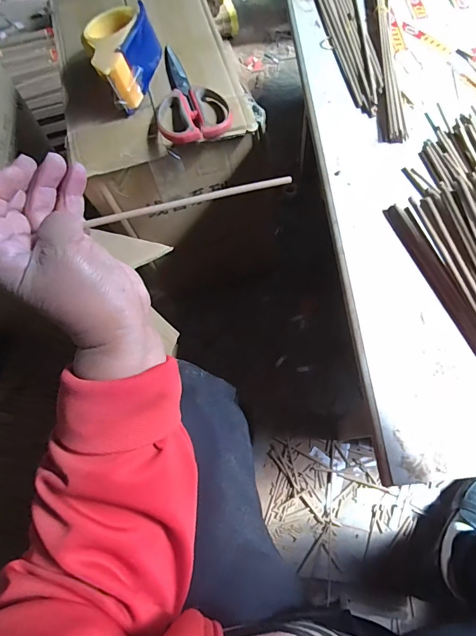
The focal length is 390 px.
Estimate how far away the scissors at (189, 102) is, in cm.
54.1
